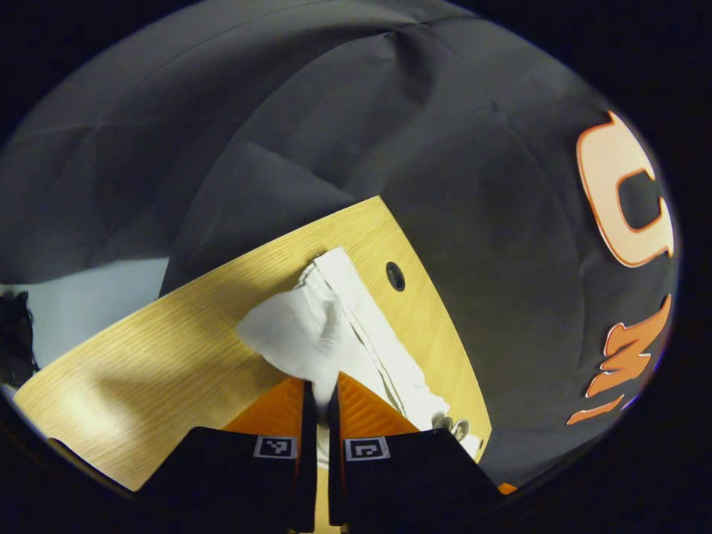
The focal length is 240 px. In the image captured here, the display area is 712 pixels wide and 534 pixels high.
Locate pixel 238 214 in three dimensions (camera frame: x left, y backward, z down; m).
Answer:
(0.208, -0.379, -0.109)

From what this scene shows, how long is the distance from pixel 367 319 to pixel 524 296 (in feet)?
0.940

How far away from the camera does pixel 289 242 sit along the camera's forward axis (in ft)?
0.641

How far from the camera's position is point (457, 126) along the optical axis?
0.244 metres

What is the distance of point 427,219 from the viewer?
1.135ft

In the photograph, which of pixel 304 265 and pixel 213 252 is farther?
pixel 213 252

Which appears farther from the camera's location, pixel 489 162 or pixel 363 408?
pixel 489 162

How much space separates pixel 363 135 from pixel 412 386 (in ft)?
1.192

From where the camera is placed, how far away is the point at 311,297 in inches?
6.87

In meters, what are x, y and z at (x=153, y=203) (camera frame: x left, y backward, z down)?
(0.387, -0.320, -0.147)

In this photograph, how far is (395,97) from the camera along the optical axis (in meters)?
0.237

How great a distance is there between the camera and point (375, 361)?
195 millimetres

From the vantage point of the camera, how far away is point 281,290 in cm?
16.7

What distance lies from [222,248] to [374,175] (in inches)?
13.79

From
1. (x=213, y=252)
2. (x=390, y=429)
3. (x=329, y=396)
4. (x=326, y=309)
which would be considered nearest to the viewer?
(x=390, y=429)

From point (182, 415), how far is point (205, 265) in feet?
1.635

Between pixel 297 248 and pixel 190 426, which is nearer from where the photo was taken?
pixel 190 426

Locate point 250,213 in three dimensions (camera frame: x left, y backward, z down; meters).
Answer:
(0.185, -0.381, -0.110)

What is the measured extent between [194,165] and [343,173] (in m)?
0.239

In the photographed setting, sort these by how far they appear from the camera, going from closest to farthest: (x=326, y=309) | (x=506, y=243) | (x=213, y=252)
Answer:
(x=326, y=309), (x=506, y=243), (x=213, y=252)

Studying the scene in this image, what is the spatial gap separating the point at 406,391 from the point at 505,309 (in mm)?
248

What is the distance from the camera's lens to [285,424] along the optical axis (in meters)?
0.070

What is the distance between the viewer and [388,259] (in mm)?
313
